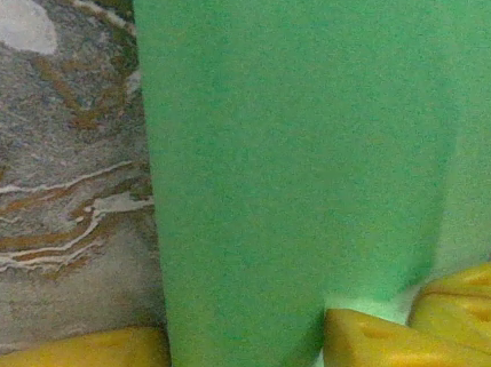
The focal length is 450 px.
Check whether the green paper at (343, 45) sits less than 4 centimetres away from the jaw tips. Nope.
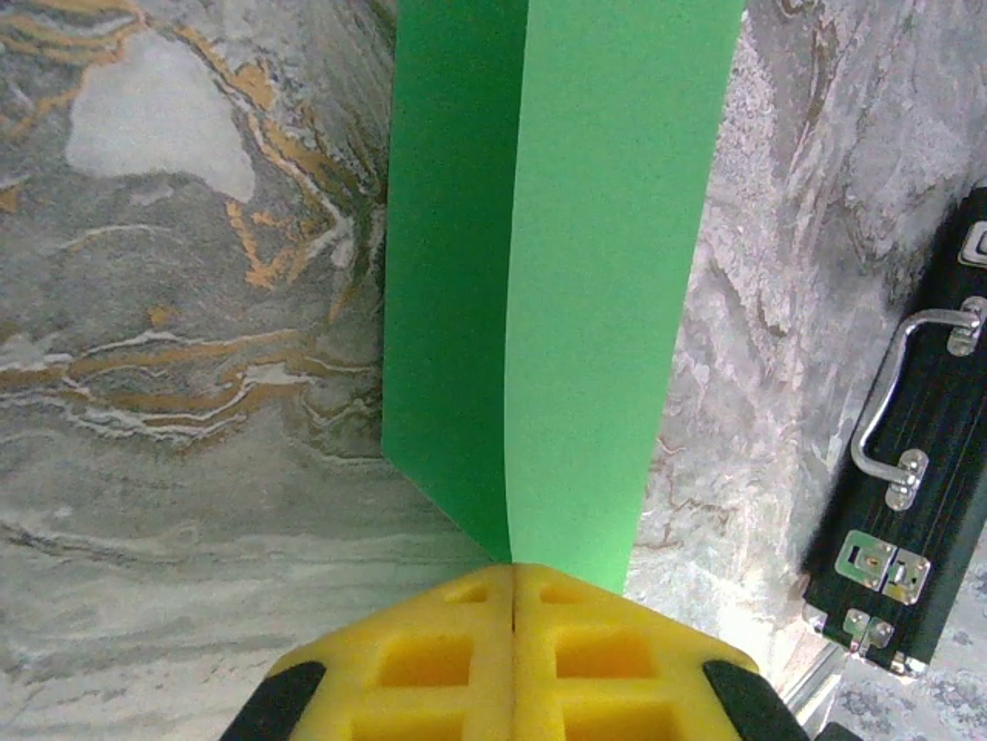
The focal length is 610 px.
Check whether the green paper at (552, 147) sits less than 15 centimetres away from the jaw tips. Yep.
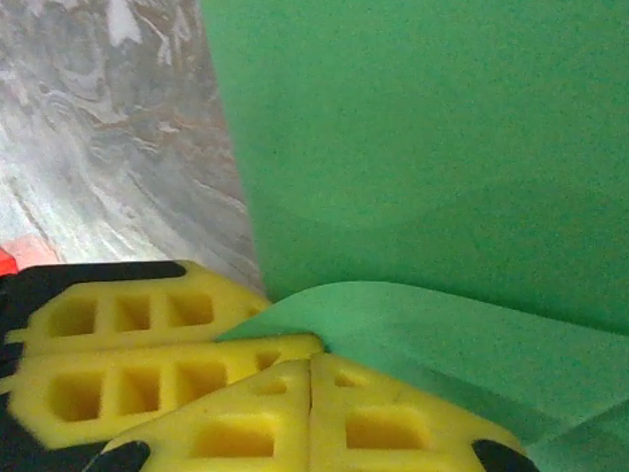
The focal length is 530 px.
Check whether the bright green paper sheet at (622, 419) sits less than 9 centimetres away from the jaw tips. Yep.
